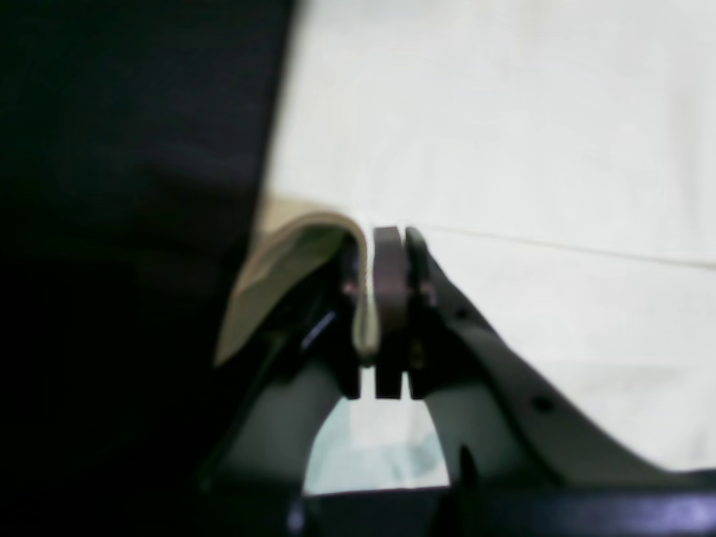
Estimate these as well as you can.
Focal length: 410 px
From the camera's viewpoint, the closer of the spot at pixel (440, 29) and the spot at pixel (421, 278) is the spot at pixel (421, 278).
The distance from the camera to the spot at pixel (548, 97) comes out to 14.6 cm.
The spot at pixel (476, 167) has a depth from the camera of 14.3 cm.
